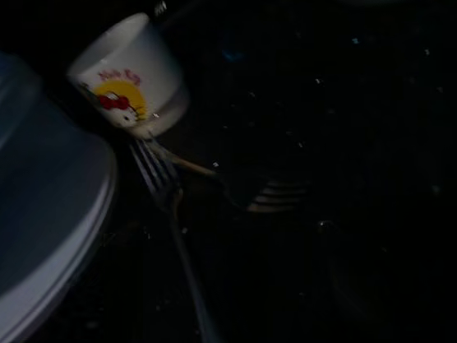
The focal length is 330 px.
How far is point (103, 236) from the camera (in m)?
0.24
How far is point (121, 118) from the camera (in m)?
0.27
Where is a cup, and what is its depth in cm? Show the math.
Pixel: (127, 72)
Edges: (100, 36), (166, 129)
Size in the image = sqrt((166 - 100)^2 + (129 - 36)^2) = 114 px
True size: about 8.7 cm
Depth = focal length * true size / size in the image = 330 * 8.7 / 114 = 25.2 cm
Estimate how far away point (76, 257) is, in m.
0.23
